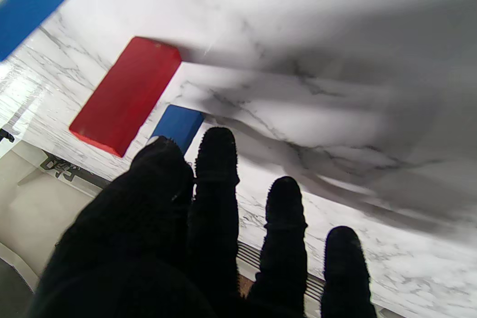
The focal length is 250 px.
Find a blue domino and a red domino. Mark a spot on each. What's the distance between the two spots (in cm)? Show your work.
Blue domino: at (180, 121), depth: about 11.8 cm
Red domino: at (116, 110), depth: about 8.2 cm
Difference in the image plane: about 1.8 cm
Depth difference = 11.8 - 8.2 = 3.6 cm
Distance = sqrt(difference in the image plane^2 + depth difference^2) = sqrt(1.8^2 + 3.6^2) = 4.0 cm
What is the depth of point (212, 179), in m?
0.098
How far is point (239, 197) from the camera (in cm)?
22.4
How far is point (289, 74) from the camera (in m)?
0.075
